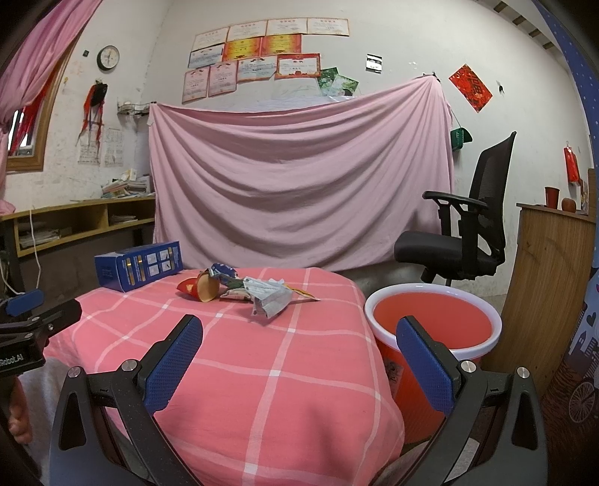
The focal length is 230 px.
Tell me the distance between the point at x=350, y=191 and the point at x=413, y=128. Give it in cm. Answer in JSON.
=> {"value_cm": 55.8}
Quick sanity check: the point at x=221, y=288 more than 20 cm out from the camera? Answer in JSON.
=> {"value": true}
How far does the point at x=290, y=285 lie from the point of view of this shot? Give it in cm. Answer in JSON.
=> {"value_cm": 46.9}
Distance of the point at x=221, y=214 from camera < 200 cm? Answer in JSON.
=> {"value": true}
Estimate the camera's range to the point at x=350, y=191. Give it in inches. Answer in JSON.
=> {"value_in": 46.6}
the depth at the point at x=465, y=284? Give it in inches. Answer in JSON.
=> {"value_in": 50.1}
